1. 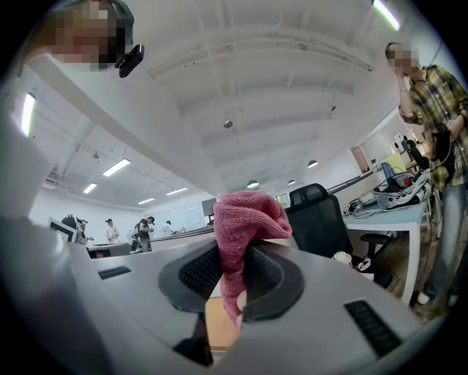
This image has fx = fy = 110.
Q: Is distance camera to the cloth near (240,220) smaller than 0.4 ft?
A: yes
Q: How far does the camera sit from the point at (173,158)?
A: 5.7 ft
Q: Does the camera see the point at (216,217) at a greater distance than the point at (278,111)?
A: no
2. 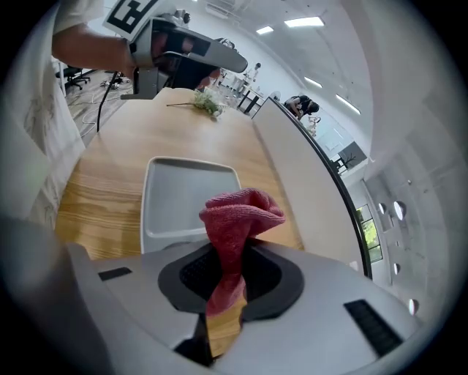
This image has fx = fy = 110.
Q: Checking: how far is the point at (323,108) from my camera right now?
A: 11.3 ft
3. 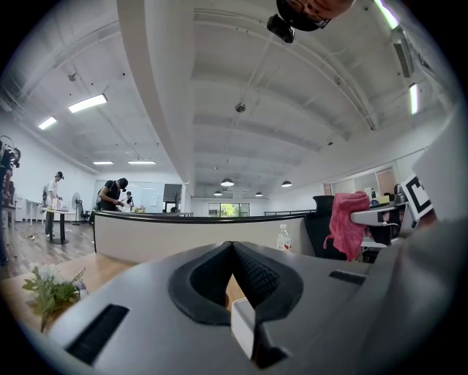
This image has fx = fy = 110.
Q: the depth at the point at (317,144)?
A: 11.5 ft
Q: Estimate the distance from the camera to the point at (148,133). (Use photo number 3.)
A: 8.9 ft
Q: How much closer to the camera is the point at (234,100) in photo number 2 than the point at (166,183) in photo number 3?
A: 2.7 ft
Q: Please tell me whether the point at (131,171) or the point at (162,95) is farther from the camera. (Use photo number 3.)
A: the point at (131,171)
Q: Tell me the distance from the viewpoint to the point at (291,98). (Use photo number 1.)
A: 7.6 ft
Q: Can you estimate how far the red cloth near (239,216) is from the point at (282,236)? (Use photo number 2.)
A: 1.3 ft
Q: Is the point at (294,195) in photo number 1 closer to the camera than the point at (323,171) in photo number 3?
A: yes
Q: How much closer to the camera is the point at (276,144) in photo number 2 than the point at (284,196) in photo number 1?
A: 16.3 ft
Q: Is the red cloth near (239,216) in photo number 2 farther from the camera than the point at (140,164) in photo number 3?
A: no
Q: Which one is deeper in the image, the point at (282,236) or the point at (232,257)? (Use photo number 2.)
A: the point at (282,236)
